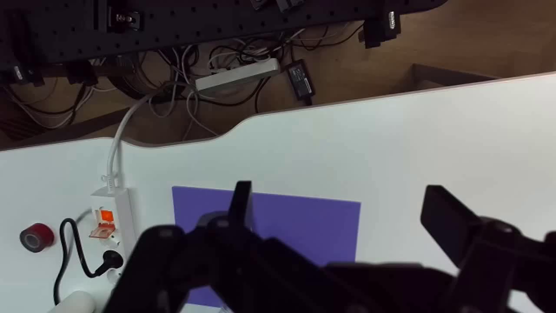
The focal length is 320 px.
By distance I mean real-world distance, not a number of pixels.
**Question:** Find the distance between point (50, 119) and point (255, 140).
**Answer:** Looks like 132.7 cm.

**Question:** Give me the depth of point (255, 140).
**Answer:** Maybe 51.3 cm.

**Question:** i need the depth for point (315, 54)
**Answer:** Point (315, 54) sits about 116.9 cm away.

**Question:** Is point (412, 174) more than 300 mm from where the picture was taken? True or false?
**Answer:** True

